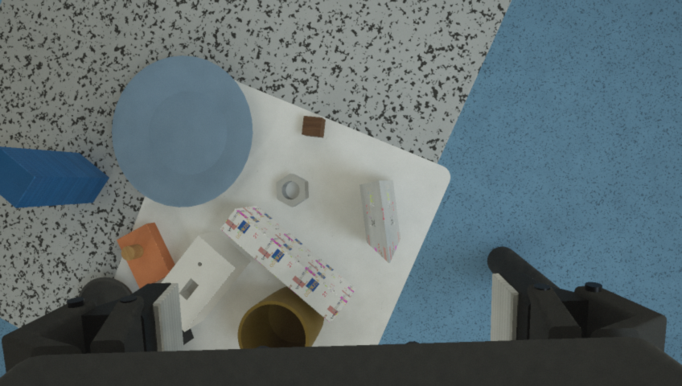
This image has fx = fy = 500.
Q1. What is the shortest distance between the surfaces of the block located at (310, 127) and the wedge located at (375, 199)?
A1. 7.9 cm.

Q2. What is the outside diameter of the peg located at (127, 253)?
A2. 2.0 cm.

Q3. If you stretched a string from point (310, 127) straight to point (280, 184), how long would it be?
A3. 8.5 cm.

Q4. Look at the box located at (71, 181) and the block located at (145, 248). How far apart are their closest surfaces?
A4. 7.2 cm.

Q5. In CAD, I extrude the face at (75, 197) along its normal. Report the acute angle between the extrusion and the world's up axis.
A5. 90°.

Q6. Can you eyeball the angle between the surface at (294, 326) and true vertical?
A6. 90°.

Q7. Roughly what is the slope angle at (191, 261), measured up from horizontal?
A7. 0°.

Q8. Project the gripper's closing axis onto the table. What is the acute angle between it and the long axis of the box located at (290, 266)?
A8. 40°.

